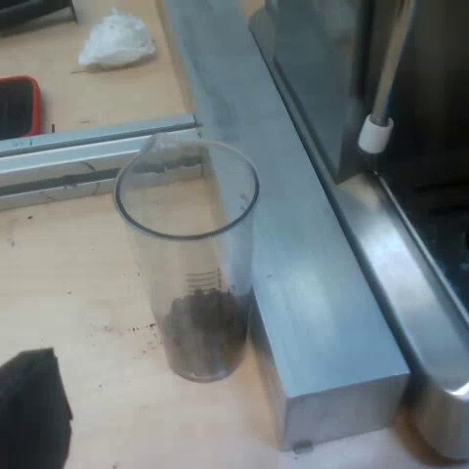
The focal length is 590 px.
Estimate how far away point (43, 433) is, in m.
0.105
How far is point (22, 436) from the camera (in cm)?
9.7
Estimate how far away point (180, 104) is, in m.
0.424
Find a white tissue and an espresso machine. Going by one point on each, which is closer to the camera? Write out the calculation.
White tissue: pixel (119, 41), depth: about 43.3 cm
Espresso machine: pixel (419, 102), depth: about 27.6 cm
Compare the depths: 27.6 < 43.3
Closer: espresso machine
